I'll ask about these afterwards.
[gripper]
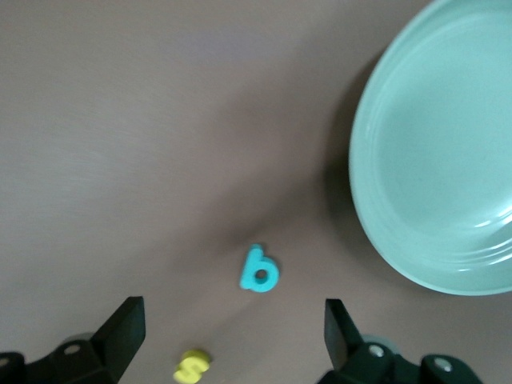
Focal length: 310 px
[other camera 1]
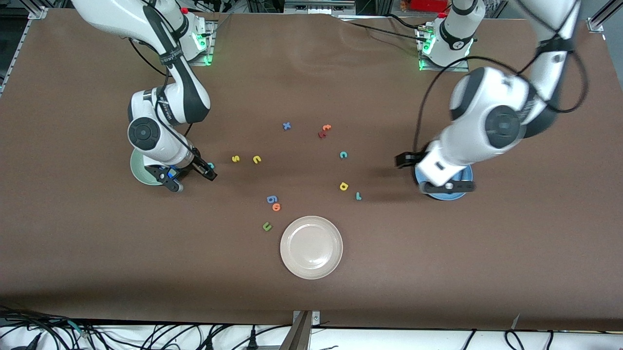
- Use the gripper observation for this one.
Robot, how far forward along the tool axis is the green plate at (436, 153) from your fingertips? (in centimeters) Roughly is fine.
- 5 cm in the pointing direction.
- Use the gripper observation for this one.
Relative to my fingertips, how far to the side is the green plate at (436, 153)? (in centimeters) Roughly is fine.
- 13 cm to the right.
